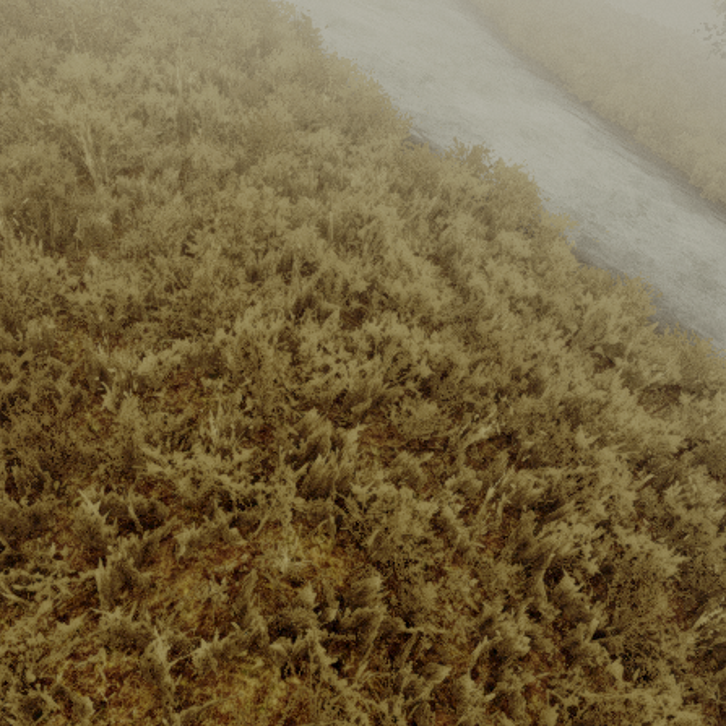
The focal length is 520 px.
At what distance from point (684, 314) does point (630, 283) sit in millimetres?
2051

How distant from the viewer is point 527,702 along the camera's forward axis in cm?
305

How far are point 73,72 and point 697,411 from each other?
23.6 ft

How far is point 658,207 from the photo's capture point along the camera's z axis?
9.82 m

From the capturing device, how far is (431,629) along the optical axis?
2857mm

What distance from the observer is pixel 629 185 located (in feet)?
33.3

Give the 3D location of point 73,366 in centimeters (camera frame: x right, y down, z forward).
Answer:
(-186, 2, 343)

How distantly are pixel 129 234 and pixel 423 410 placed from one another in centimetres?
283

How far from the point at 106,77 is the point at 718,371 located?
281 inches

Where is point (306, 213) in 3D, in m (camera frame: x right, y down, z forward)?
(-0.58, -1.55, 5.37)

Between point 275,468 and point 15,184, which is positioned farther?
point 15,184

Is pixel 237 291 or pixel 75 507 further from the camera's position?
pixel 237 291

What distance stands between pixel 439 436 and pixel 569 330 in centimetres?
269

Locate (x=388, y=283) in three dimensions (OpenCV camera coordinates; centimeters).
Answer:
(24, -70, 455)

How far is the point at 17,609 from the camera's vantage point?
266 cm

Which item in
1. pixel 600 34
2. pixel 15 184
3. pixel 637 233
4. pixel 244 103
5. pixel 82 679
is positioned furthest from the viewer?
pixel 600 34

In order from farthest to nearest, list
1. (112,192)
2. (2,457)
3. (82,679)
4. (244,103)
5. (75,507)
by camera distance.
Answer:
(244,103) → (112,192) → (75,507) → (2,457) → (82,679)

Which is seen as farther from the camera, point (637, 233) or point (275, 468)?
point (637, 233)

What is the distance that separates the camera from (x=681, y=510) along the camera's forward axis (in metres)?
3.77

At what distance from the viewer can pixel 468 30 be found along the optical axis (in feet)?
49.9

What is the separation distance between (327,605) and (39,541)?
59.5 inches

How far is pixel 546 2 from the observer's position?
1927 centimetres
